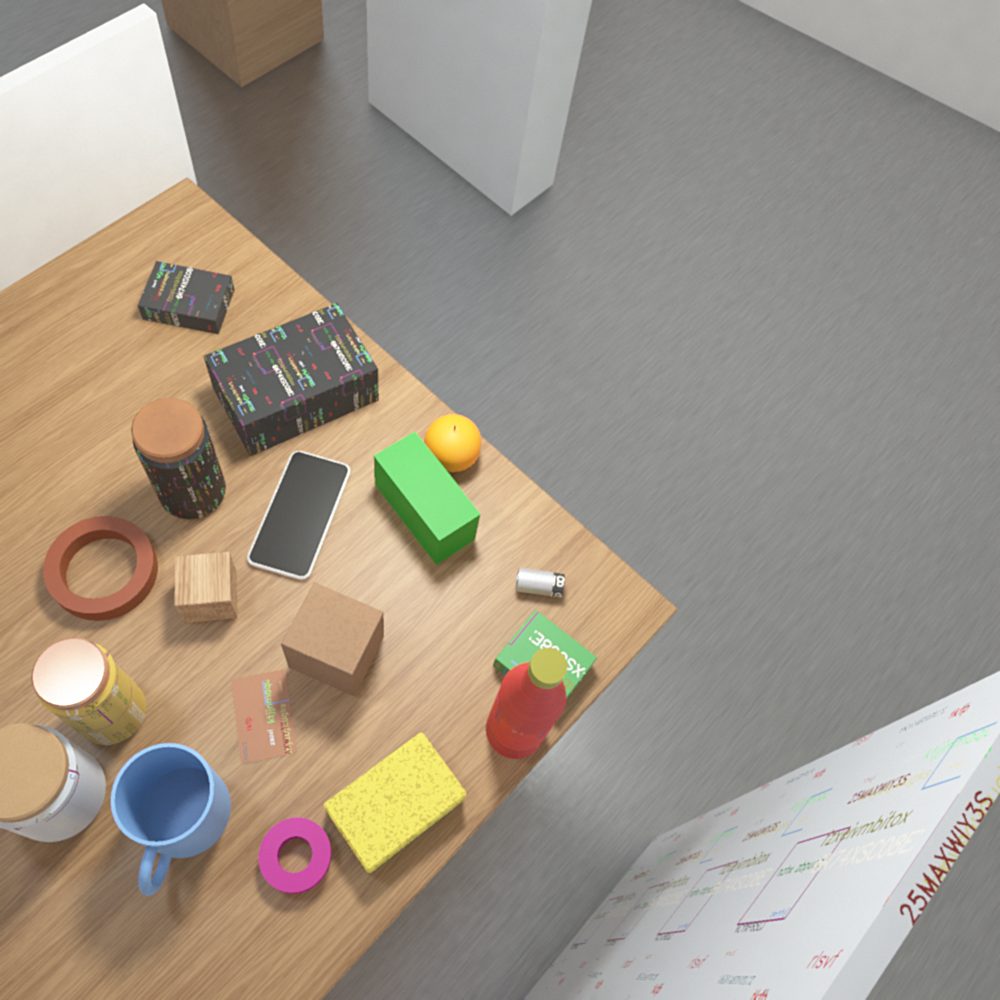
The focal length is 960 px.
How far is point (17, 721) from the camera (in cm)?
93.0
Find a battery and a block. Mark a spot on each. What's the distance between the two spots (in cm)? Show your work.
Battery: pixel (540, 582), depth ≈ 102.4 cm
Block: pixel (205, 587), depth ≈ 95.4 cm
Difference in the image plane ≈ 33.6 cm
Depth difference = 102.4 - 95.4 = 7.0 cm
Total distance = √(difference in the image plane² + depth difference²) = √(33.6² + 7.0²) = 34.3 cm
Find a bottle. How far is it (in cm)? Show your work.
Pixel: (528, 704)
Edges: (500, 687), (558, 717)
Size in the image = √((558 - 500)² + (717 - 687)²) = 65 px
Real size ≈ 5.6 cm
Distance = focal length · real size / size in the image = 960 · 5.6 / 65 = 82.7 cm
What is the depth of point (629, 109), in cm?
253.2
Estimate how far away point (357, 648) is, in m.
0.914
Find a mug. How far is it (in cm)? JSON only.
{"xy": [169, 807], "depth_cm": 90.7}
